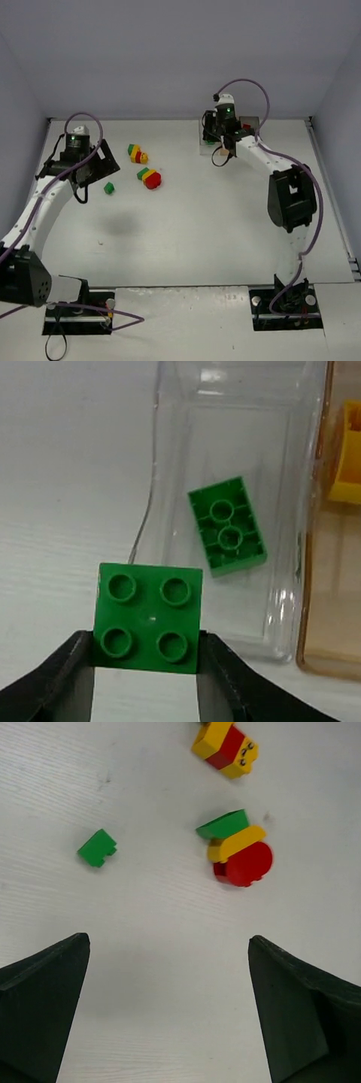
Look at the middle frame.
The span of the green brick @ <227, 525> along its longest direction is 49 mm.
To grasp the green brick @ <227, 525>, the gripper must open about 31 mm.
As the crow flies, the green four-stud lego @ <149, 617> to the green brick @ <227, 525> is 133 mm.
Measured from the camera, the green four-stud lego @ <149, 617> is 139 mm away.
The green four-stud lego @ <149, 617> has a width of 31 mm.
